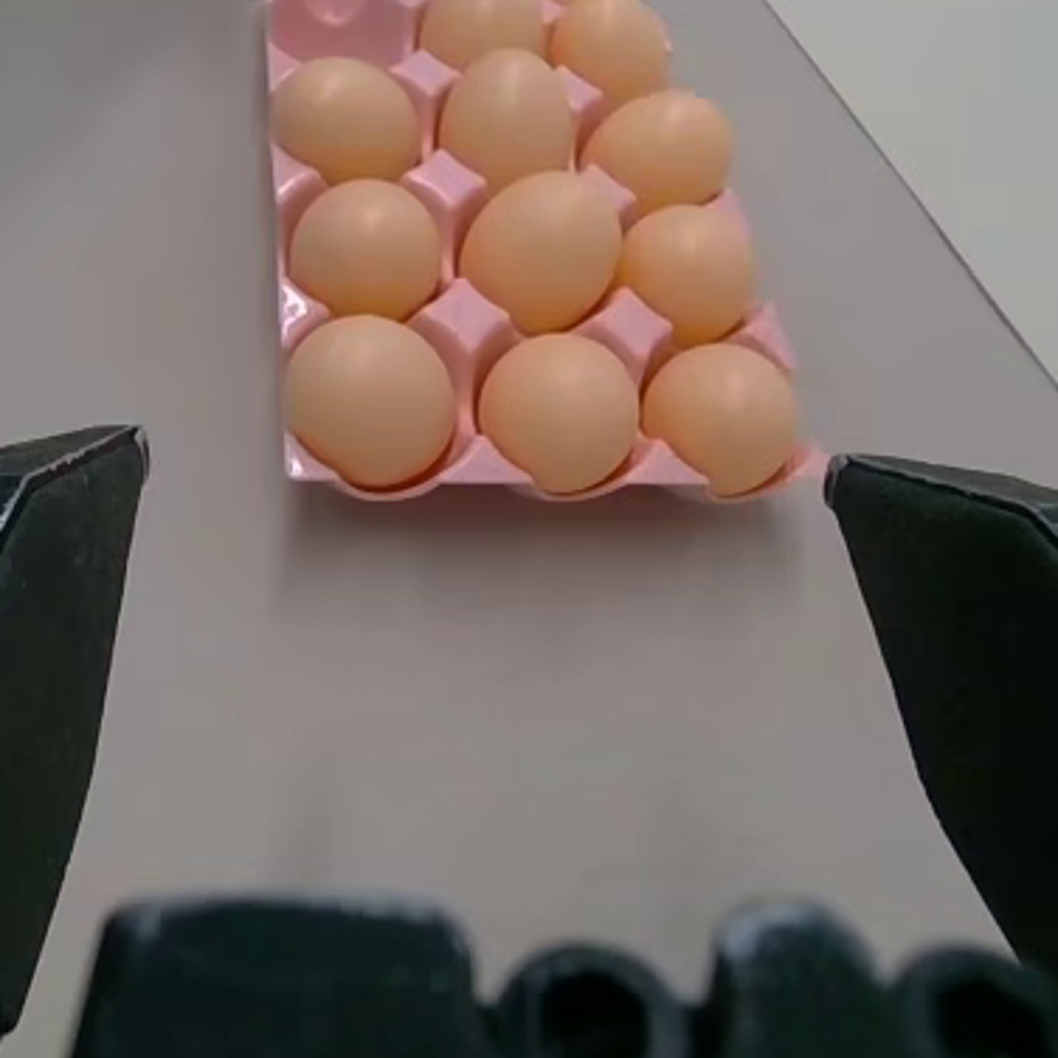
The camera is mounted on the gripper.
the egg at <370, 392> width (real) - 4cm
